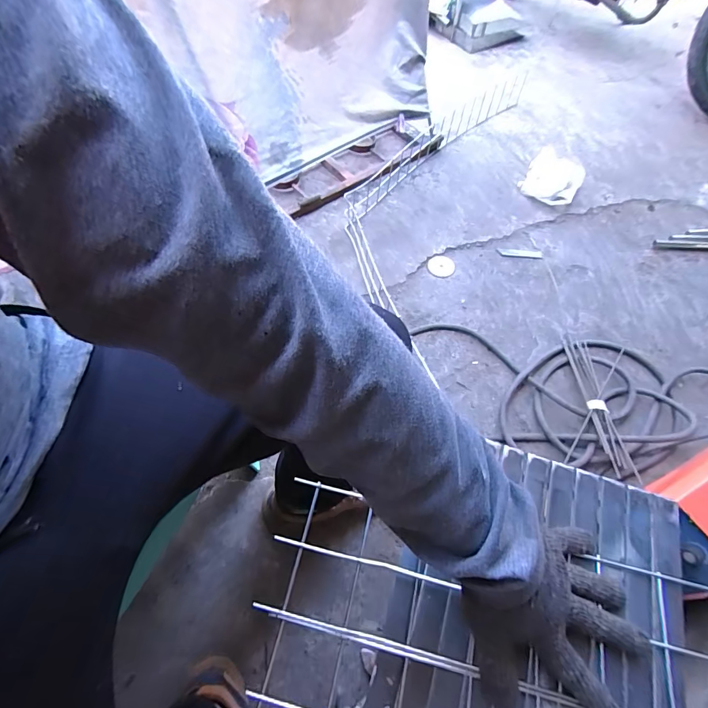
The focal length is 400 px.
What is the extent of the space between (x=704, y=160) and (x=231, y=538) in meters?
1.762

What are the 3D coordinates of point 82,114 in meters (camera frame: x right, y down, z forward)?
(-0.076, -0.067, 0.111)

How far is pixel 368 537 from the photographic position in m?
0.739

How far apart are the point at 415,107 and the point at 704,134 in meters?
1.033

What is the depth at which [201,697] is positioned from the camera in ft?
1.713

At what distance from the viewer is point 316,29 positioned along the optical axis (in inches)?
39.68

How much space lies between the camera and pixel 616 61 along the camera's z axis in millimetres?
1712

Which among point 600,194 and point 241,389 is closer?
point 241,389

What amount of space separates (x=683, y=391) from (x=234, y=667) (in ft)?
3.501

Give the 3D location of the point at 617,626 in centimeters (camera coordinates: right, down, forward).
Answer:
(22.3, 23.0, 33.7)

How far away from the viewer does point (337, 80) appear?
1.103 meters

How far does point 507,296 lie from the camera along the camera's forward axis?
3.400ft

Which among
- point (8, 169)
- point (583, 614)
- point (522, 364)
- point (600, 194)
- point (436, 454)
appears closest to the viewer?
point (8, 169)

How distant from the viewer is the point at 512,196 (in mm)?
1237

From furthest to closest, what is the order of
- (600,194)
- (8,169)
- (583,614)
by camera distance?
(600,194) → (583,614) → (8,169)

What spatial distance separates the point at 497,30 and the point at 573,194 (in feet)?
3.279

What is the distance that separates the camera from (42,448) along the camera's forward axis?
322mm

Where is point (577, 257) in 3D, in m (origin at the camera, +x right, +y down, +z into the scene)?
(0.618, -0.267, 1.103)

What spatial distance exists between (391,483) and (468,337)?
0.802 metres

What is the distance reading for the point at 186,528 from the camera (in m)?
0.728

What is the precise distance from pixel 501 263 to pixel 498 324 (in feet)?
0.691

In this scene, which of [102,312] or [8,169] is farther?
[102,312]

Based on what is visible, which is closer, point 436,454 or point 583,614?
point 436,454
